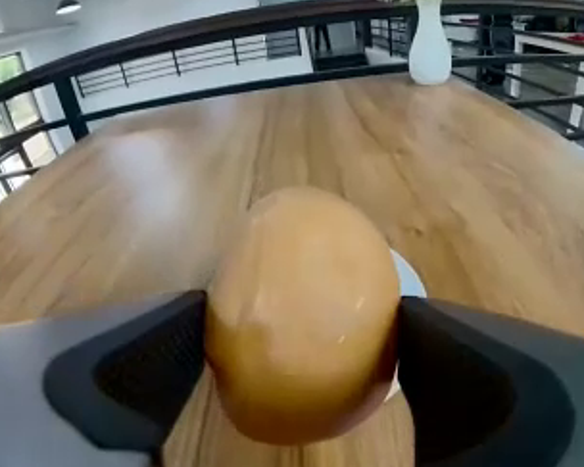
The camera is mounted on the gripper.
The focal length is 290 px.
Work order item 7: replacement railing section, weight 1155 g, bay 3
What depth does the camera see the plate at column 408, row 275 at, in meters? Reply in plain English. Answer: 0.221 m from the camera.
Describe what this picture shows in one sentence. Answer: A gripper with dark fingertips holds a smooth, brownish-orange, egg-like object above a wooden table, with a pale vase and black railings in the background.
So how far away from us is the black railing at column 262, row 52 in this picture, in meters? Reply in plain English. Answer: About 5.377 m from the camera.
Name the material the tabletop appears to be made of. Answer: Wood
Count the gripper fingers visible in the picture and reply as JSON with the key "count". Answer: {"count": 2}
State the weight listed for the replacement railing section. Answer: 1155 g
